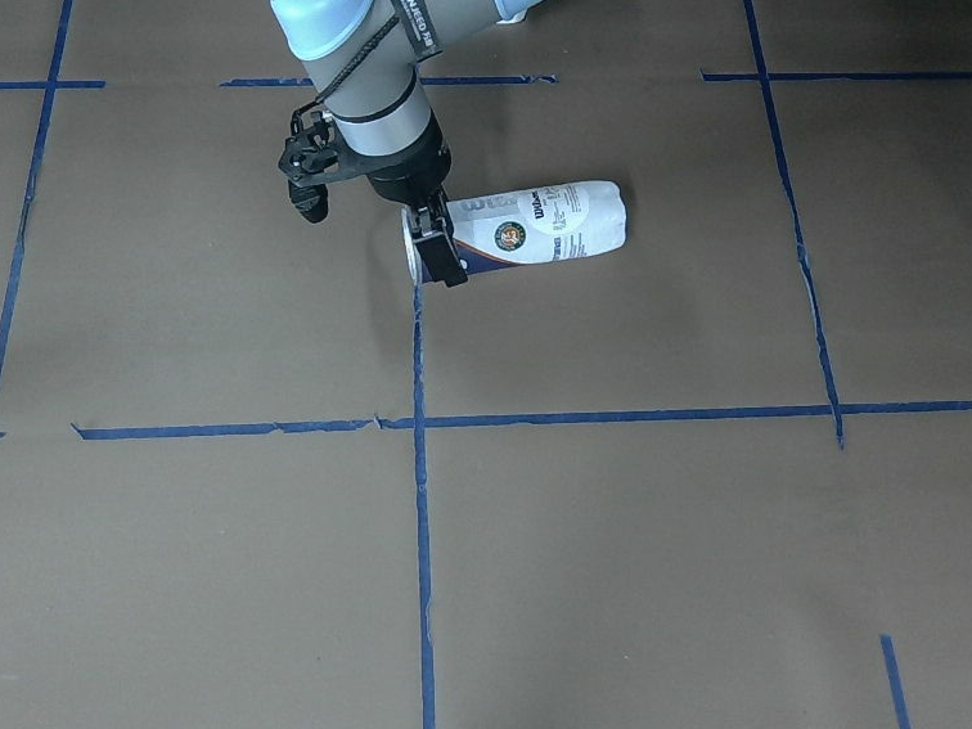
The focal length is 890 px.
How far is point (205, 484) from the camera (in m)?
0.804
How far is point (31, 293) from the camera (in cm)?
87.2
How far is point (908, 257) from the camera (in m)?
0.927
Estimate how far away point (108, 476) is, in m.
0.804
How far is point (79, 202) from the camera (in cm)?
91.5
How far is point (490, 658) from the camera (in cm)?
75.0
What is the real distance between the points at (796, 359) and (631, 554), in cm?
26.1
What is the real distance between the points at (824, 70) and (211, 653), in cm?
88.9
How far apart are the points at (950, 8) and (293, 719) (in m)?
1.065
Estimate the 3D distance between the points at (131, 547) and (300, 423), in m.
0.178
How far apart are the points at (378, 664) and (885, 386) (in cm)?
54.7
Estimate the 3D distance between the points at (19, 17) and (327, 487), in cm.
65.8
